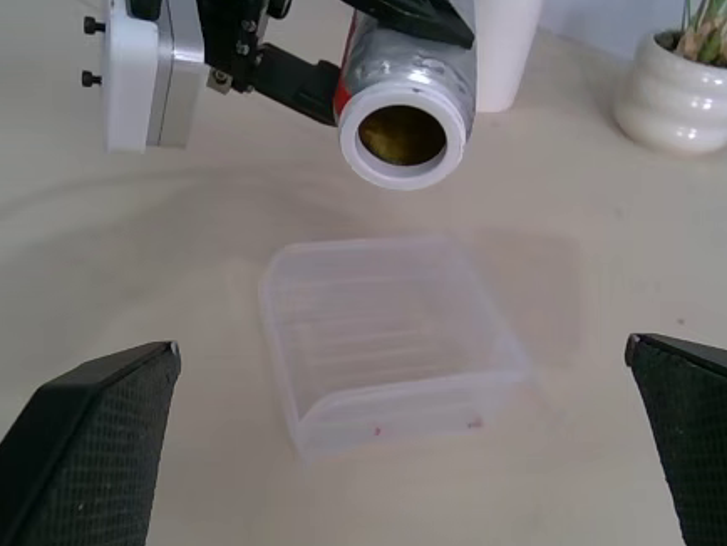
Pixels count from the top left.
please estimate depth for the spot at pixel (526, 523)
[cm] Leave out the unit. 25.4
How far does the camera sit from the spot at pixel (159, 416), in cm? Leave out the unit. 9.5
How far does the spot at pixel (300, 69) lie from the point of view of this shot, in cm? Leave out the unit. 28.8
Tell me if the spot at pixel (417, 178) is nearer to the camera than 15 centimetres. Nope
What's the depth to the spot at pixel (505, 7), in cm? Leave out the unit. 51.3
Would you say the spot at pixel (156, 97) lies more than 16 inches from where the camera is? Nope
